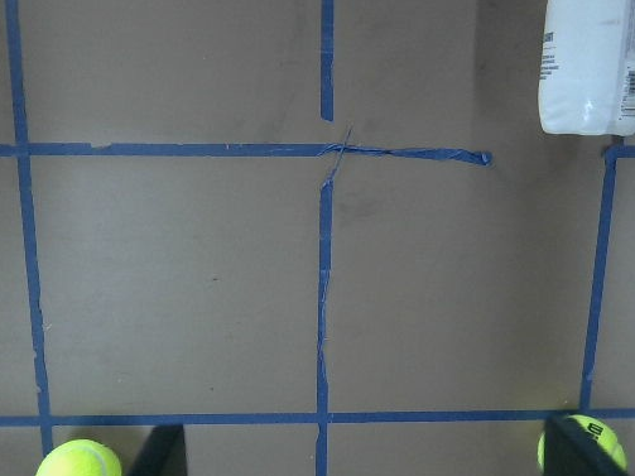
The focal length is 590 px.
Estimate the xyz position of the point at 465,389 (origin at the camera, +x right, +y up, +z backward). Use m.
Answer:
(0.131, -0.135, -0.526)

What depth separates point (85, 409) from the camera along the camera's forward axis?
1.701 feet

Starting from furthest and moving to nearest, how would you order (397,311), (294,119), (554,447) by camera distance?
(397,311), (294,119), (554,447)

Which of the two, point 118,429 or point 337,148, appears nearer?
point 337,148

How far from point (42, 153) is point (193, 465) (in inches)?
11.87

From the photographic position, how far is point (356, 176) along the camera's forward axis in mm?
481

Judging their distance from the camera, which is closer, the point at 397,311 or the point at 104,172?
the point at 104,172

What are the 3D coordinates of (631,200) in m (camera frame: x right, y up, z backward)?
(0.265, 0.032, -0.494)

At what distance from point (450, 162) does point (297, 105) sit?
13.3cm

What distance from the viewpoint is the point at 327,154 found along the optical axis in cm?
47.7

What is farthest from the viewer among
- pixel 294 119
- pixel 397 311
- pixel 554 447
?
pixel 397 311

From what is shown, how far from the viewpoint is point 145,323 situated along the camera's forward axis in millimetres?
503

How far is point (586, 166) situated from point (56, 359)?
18.84 inches

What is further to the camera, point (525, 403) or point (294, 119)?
point (525, 403)

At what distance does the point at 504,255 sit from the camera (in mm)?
500

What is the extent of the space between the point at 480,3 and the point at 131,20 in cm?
27.2

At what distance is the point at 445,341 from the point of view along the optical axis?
51.5cm

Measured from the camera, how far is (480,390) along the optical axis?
527mm

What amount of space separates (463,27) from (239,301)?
289 mm

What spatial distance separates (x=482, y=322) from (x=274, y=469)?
0.23 m

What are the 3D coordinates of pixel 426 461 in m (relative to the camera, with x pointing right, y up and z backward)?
(0.099, -0.204, -0.540)

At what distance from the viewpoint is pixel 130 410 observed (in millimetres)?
520

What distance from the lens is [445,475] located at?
0.54m
